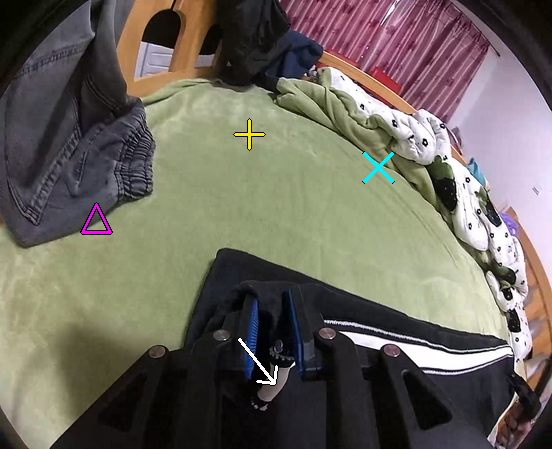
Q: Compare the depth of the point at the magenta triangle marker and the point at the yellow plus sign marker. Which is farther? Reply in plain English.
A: The point at the yellow plus sign marker is deeper.
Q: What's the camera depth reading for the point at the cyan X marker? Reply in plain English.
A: I'd estimate 56.0 cm.
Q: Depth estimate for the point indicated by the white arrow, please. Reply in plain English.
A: Somewhere near 9.9 cm.
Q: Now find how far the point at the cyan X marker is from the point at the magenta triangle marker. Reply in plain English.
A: That's roughly 67.0 cm.
